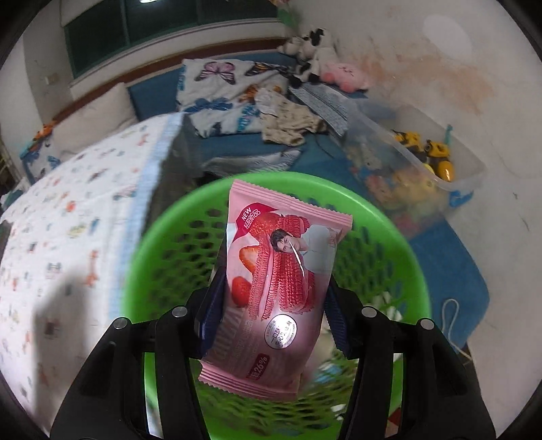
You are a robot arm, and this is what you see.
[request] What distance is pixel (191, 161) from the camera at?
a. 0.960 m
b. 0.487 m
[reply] b
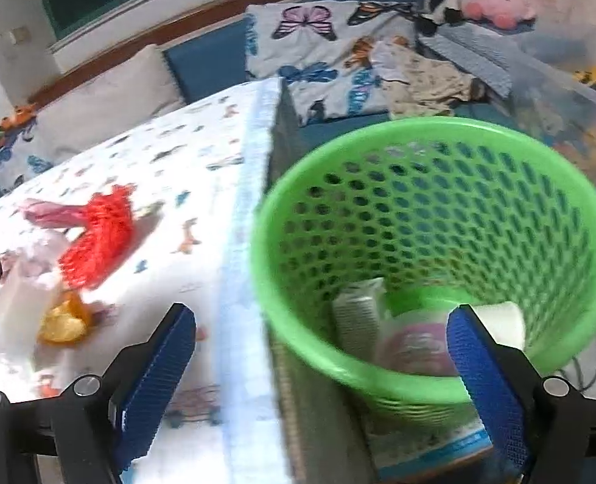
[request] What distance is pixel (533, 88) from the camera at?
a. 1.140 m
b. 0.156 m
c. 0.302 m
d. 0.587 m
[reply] d
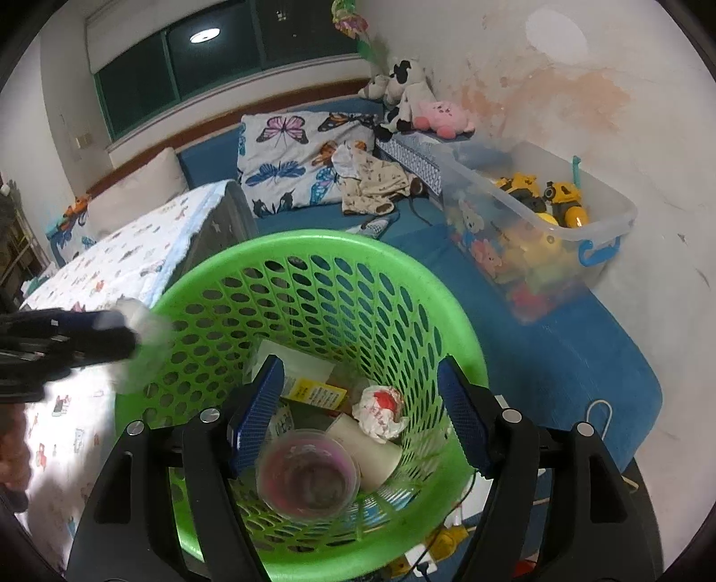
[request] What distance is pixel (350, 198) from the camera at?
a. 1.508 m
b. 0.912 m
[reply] b
